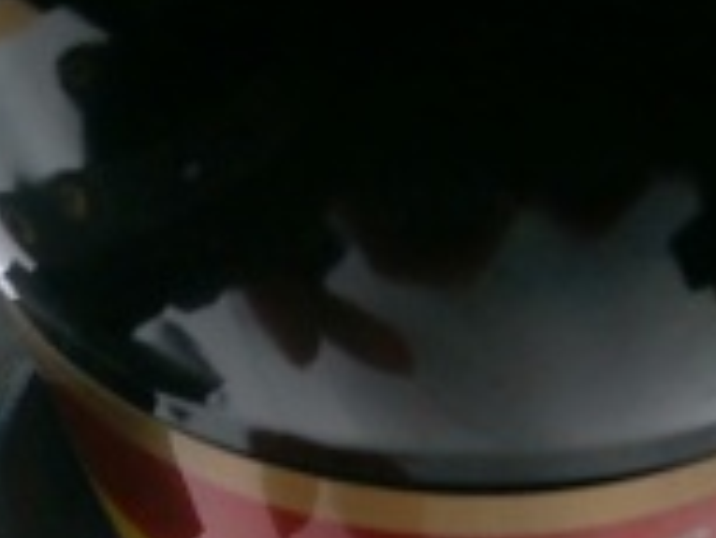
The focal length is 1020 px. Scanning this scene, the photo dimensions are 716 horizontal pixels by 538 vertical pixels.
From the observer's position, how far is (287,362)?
0.056 m

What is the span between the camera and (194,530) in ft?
0.235

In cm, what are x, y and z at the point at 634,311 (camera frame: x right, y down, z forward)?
(1.4, 0.2, 5.1)

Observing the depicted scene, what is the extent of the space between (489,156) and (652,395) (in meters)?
0.020

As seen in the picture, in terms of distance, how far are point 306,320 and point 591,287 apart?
1.5 cm

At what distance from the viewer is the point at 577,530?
64mm

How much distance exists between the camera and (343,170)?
0.046 m

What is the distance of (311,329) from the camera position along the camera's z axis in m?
0.053

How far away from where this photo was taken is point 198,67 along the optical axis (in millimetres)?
45

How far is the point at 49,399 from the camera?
87mm

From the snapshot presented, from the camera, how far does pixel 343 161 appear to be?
0.046 metres

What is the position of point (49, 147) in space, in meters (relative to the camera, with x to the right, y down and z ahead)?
(-0.015, -0.006, 0.050)

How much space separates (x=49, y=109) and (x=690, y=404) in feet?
0.124

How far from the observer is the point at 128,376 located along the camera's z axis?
2.49 inches

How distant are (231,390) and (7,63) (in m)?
0.022

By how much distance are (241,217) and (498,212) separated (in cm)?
1.2

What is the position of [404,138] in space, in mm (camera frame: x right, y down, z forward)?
(2, -6, 45)
